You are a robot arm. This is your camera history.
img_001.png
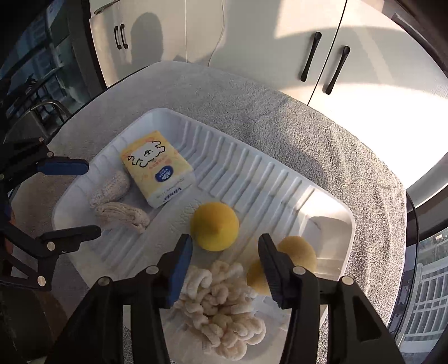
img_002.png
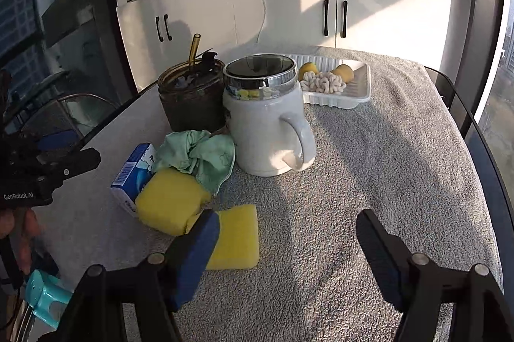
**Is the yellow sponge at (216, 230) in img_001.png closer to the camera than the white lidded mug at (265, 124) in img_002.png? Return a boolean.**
True

